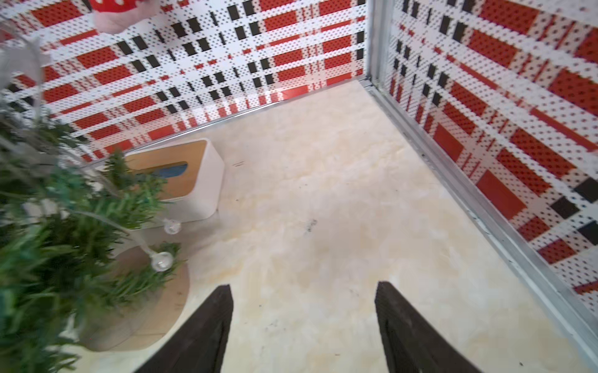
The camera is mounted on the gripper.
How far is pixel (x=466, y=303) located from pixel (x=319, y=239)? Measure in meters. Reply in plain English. As the crow flies, pixel (x=466, y=303) to pixel (x=319, y=239) is 0.177 m.
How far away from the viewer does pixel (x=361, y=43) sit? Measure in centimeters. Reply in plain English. The distance between the lens and pixel (x=361, y=43) is 49.1 cm.
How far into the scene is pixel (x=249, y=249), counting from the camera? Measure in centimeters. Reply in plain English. Seen from the camera, pixel (x=249, y=249) lies at a depth of 30.8 cm.
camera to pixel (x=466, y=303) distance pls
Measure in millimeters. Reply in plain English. From where the picture was taken, pixel (x=466, y=303) is about 229 mm away.
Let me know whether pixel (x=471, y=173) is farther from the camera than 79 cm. no
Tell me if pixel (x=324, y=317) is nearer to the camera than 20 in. yes
